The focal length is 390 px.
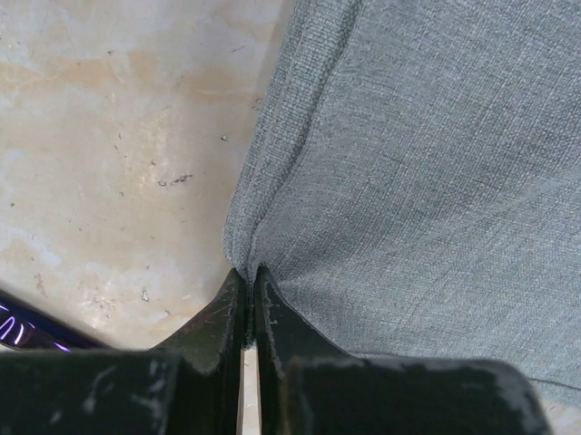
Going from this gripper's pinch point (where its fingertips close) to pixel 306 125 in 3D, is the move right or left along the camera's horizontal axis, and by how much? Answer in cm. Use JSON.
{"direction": "right", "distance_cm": 1.9}

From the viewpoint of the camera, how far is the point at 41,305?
147 millimetres

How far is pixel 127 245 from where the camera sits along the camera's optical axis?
13.8cm

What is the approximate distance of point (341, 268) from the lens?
15.0 centimetres

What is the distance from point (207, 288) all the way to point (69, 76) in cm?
8.7

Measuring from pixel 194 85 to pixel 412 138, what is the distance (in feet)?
0.228

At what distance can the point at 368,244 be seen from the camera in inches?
5.68

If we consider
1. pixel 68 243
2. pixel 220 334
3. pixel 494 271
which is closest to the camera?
pixel 220 334

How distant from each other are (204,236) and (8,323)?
8.6cm

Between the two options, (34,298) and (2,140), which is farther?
(34,298)

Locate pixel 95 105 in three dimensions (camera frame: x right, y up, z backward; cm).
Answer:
(-5.8, 3.4, -11.3)

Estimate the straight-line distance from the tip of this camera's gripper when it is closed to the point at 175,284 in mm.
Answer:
30

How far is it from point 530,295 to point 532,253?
2.3cm

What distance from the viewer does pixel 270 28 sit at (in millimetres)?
110

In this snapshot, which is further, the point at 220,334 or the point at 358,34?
the point at 358,34

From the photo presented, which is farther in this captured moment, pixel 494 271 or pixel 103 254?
pixel 494 271

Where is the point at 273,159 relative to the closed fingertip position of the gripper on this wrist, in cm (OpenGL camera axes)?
(0.9, 4.0, 2.4)

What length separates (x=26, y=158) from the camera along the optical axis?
118 mm

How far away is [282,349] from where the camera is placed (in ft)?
0.243

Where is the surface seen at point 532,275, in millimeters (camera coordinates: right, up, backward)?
(97, -24, -164)

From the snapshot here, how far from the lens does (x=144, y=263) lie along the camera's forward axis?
0.469 feet

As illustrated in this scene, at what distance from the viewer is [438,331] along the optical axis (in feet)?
0.570

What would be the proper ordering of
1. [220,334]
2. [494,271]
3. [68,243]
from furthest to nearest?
[494,271], [68,243], [220,334]

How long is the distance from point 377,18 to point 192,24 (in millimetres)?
51

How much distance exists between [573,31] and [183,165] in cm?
12.2

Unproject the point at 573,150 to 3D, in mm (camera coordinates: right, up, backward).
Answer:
(92, 22, -134)

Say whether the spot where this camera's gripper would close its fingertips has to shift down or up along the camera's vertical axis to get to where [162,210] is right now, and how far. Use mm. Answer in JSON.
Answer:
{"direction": "up", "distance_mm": 24}
